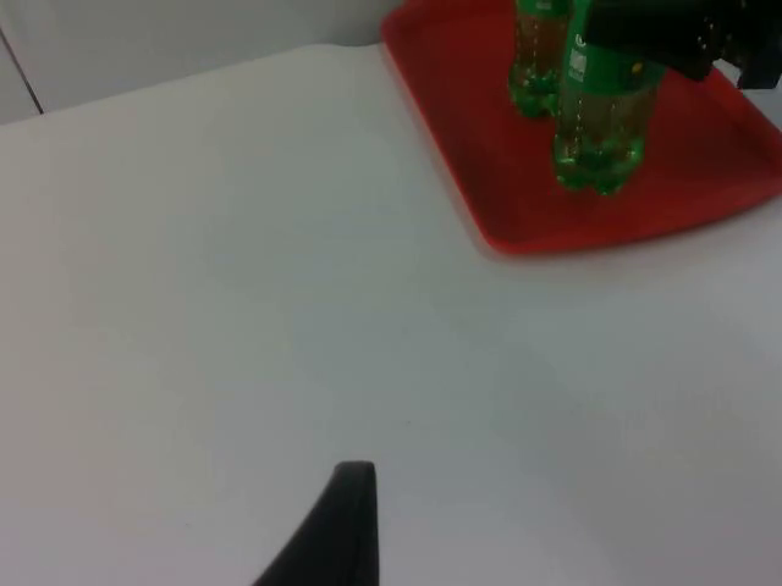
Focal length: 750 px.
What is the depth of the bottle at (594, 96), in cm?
50.3
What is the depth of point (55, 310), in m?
0.541
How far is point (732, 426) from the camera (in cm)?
44.6
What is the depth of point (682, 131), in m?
0.622
